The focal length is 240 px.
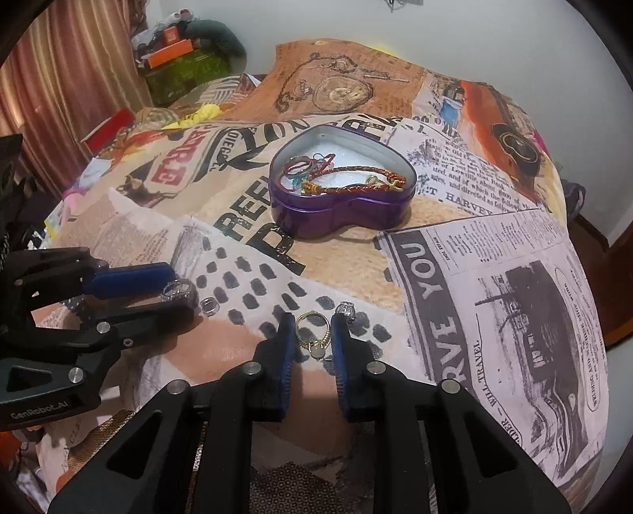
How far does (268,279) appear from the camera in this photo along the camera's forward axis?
0.136 m

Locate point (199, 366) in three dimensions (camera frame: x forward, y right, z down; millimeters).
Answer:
(99, -51, 49)

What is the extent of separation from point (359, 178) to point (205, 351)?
140 millimetres

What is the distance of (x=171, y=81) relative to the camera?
101.5 centimetres

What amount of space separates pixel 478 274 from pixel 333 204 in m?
0.106

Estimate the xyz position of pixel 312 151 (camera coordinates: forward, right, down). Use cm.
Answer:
(17.7, 0.3, -8.6)

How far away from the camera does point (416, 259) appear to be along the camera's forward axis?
14.5cm

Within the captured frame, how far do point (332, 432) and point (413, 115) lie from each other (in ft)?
1.438

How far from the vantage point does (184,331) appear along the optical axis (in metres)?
0.111

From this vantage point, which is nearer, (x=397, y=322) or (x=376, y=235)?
(x=397, y=322)

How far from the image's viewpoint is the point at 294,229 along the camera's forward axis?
0.155 m

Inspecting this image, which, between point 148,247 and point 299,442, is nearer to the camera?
point 299,442

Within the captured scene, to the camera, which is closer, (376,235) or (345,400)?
(345,400)

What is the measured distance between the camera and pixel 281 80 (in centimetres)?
46.8

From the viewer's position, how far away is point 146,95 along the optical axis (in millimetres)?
1124

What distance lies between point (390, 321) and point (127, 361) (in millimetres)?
143

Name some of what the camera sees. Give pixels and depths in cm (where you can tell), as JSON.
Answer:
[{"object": "purple heart-shaped tin", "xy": [340, 190], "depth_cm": 13.3}, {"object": "gold ring", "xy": [313, 330]}]

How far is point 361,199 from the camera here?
140mm
